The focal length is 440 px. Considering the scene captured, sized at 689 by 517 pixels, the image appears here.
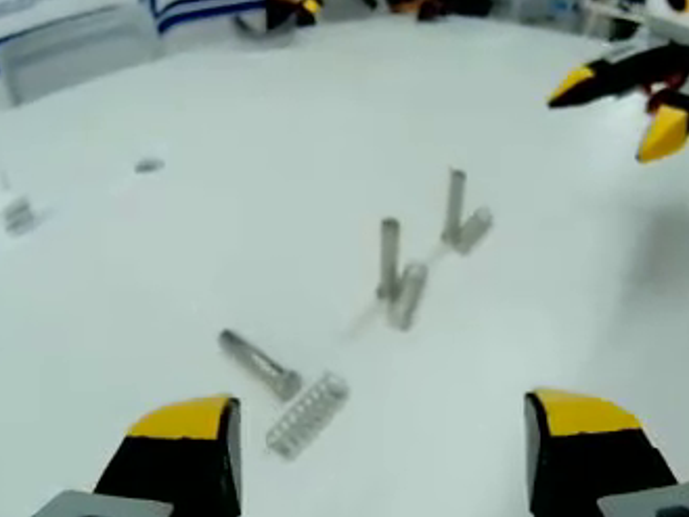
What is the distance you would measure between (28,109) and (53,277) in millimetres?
652

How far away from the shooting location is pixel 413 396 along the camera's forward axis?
0.775ft

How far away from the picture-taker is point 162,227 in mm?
371

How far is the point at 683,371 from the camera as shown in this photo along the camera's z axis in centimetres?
22.1

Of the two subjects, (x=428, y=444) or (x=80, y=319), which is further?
(x=80, y=319)

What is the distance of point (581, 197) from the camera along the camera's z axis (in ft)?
1.299

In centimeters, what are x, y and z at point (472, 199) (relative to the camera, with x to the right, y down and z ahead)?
(11.9, -5.3, 40.1)

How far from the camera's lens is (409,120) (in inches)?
22.38

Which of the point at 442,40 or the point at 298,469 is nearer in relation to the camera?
the point at 298,469

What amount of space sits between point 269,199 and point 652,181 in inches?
16.83

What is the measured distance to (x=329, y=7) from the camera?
1.386 meters

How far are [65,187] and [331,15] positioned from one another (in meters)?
1.281

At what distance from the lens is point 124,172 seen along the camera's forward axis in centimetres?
45.6

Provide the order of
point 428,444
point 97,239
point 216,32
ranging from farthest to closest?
point 216,32 → point 97,239 → point 428,444

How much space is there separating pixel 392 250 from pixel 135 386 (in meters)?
0.179

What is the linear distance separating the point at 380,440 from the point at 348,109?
49.6cm

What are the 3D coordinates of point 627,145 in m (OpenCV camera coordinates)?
(0.388, -0.144, 0.508)

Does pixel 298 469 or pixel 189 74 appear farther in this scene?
pixel 189 74

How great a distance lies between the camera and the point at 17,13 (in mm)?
1333

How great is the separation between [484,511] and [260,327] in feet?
0.564

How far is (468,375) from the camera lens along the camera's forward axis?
245 mm

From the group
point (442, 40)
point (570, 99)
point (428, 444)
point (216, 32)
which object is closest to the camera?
point (428, 444)

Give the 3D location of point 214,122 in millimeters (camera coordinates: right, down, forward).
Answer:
(-183, -184, 579)
